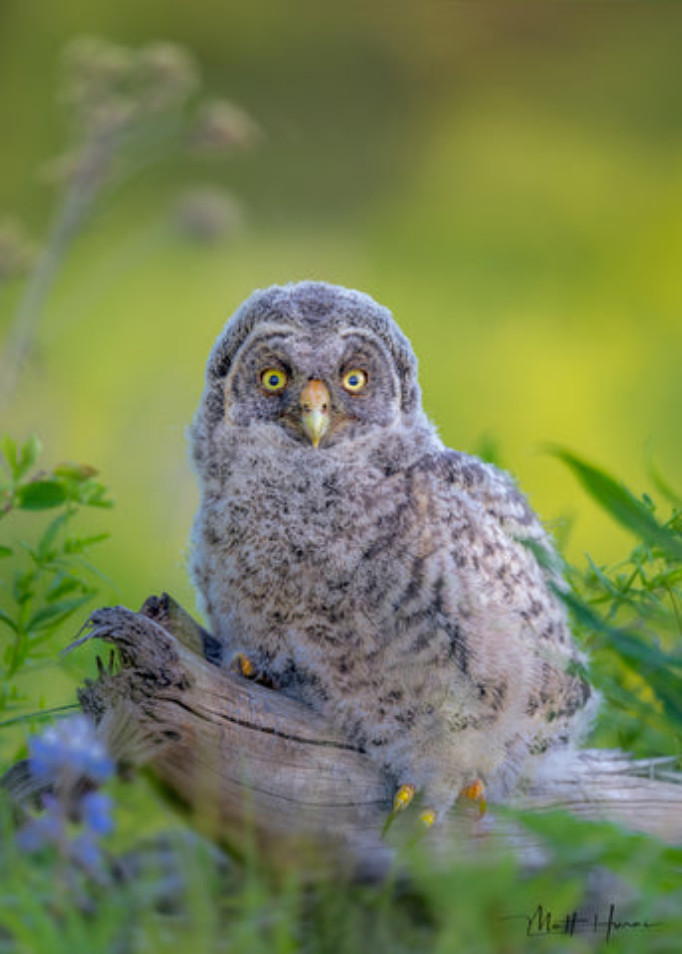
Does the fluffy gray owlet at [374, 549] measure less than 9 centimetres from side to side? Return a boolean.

False

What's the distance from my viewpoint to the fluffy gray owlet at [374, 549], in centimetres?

The depth is 115.9 centimetres.

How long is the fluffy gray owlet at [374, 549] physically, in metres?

It's about 0.354 metres long.

